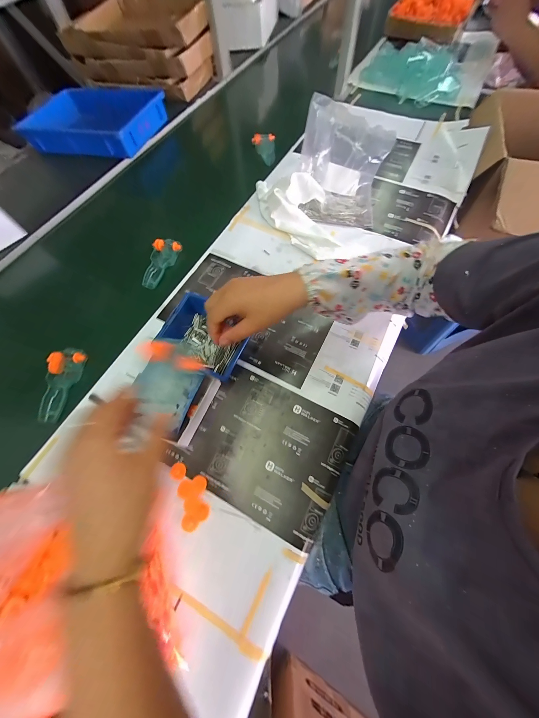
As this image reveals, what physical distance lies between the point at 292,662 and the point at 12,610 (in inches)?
34.61

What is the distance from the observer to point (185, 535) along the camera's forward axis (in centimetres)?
31.1

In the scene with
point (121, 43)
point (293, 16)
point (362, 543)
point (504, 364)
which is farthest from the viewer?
point (293, 16)

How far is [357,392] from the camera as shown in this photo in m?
0.384

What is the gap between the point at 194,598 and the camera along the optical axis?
0.290 meters

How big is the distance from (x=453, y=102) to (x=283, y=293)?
932mm

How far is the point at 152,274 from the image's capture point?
0.498 meters

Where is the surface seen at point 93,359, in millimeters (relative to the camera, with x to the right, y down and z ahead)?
(-528, 2, 720)

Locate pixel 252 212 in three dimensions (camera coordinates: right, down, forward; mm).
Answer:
(-40, -336, 550)

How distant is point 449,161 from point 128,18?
1202 mm

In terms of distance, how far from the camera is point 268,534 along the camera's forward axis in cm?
31.3

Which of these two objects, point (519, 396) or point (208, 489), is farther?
point (208, 489)

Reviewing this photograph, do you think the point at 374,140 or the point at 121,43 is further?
the point at 121,43

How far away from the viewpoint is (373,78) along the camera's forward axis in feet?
2.474

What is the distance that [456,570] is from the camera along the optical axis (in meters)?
0.149

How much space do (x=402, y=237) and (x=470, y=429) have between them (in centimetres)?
46.9

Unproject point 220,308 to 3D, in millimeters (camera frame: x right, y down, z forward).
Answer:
(-59, -61, 290)

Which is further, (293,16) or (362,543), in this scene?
(293,16)

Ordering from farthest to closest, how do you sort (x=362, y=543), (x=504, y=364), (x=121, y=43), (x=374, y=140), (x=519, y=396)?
(x=121, y=43), (x=374, y=140), (x=362, y=543), (x=504, y=364), (x=519, y=396)

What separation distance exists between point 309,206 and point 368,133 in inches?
9.01

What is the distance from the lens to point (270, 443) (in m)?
0.356

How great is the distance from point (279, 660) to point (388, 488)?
3.079ft

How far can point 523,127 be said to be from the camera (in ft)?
2.220
